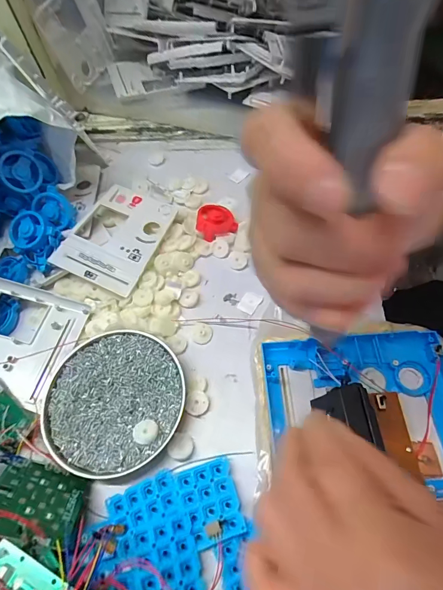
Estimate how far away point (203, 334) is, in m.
0.38
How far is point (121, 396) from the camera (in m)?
0.33
